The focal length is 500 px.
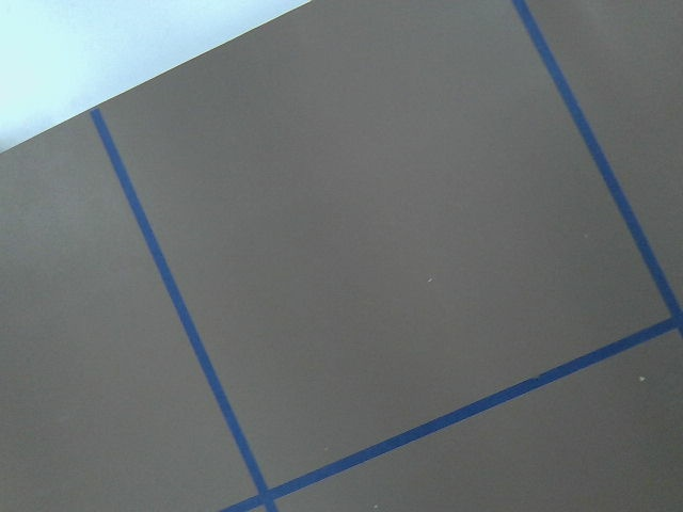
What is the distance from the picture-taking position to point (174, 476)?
462 mm

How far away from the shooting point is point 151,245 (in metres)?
0.468

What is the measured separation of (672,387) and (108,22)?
62.8 centimetres

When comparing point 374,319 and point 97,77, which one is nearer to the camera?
point 374,319

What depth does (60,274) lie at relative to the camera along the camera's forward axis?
1.554ft

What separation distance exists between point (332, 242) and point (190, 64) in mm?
216

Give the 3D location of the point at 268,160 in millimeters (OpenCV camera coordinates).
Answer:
(-68, -91, 461)

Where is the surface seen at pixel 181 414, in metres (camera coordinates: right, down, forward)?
(-0.149, 0.146, 0.463)

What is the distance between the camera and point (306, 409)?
454 mm

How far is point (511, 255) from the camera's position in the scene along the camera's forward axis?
1.455ft

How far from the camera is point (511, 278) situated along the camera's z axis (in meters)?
0.443

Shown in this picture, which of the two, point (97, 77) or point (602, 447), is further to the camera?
point (97, 77)

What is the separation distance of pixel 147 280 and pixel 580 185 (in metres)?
0.405

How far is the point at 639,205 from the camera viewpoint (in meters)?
0.436

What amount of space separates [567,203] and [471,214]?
8.5cm

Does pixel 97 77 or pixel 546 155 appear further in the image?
pixel 97 77

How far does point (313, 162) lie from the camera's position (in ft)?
1.504

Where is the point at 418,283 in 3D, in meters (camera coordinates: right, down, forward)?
(0.070, 0.023, 0.449)

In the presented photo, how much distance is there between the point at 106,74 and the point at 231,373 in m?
0.315

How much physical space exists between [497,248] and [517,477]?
0.672 feet

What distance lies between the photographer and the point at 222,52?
466 millimetres
